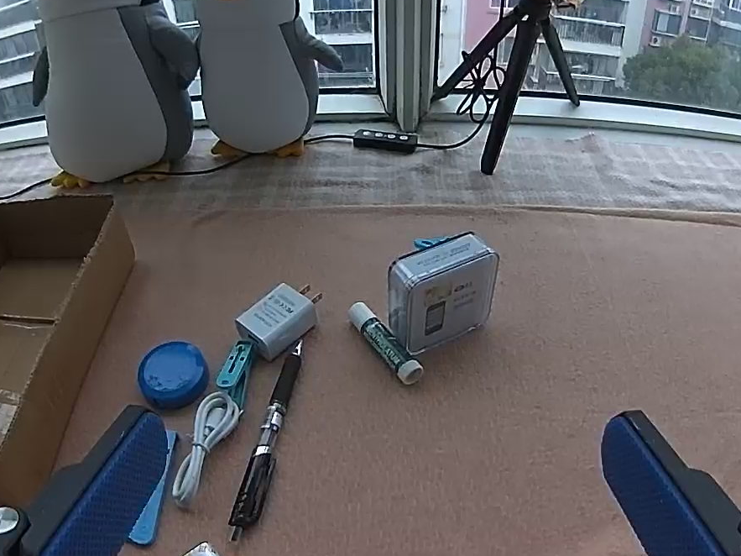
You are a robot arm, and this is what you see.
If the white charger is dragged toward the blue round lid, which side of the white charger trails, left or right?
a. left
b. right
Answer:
b
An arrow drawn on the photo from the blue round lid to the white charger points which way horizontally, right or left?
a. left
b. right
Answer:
b
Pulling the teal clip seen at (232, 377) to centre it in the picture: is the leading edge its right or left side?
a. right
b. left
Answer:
a
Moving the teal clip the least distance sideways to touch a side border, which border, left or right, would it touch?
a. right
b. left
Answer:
b
